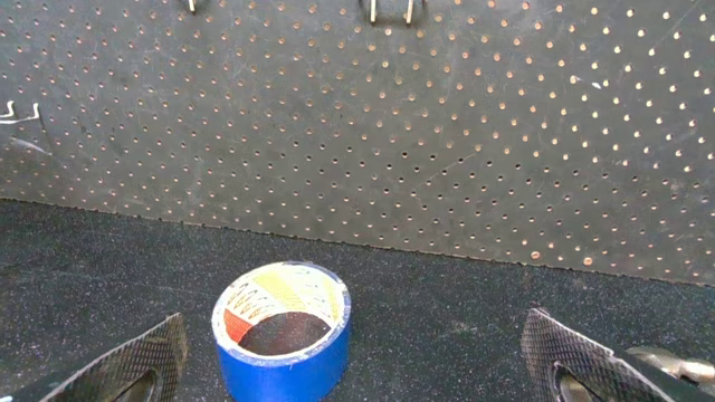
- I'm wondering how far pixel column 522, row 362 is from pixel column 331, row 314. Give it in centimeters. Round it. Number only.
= 15
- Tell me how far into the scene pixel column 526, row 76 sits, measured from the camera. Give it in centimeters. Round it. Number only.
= 29
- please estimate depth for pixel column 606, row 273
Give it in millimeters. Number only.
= 361
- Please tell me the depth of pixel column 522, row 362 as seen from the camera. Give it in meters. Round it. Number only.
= 0.27
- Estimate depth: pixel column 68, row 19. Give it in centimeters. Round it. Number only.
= 33
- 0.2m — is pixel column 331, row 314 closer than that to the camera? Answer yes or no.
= No.
